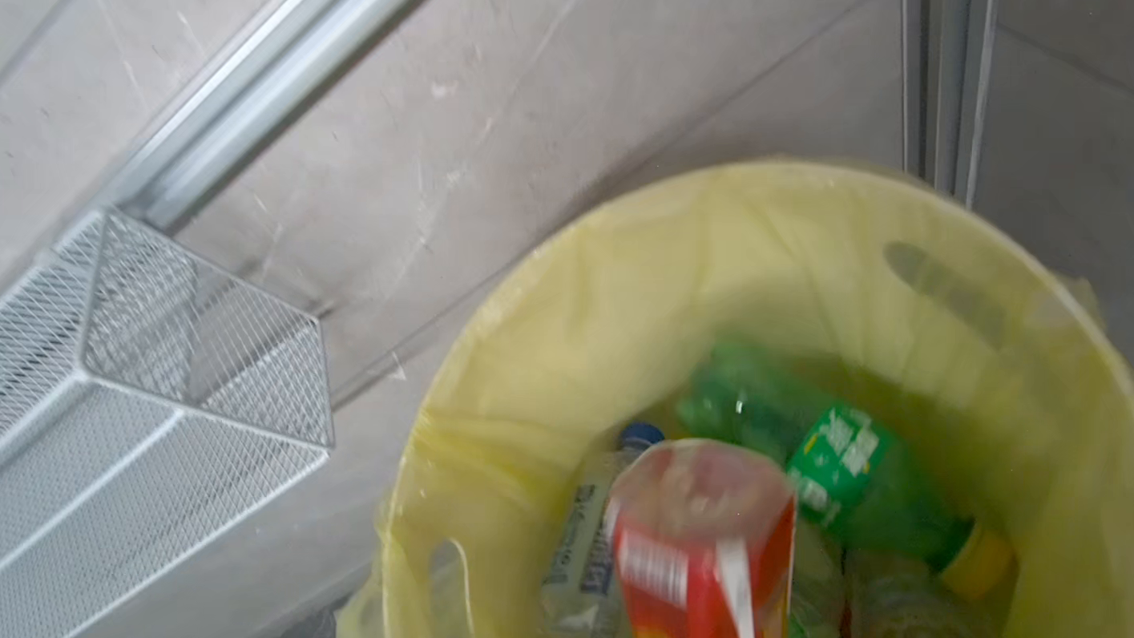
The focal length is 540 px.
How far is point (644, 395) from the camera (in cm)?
36.0
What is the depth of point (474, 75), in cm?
30.3
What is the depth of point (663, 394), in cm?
36.2
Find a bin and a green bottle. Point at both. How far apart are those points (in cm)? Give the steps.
Bin: pixel (830, 264), depth ≈ 25.2 cm
Green bottle: pixel (868, 494), depth ≈ 26.0 cm
Difference in the image plane ≈ 10.5 cm
Depth difference = 26.0 - 25.2 = 0.8 cm
Total distance = sqrt(difference in the image plane^2 + depth difference^2) = sqrt(10.5^2 + 0.8^2) = 10.5 cm
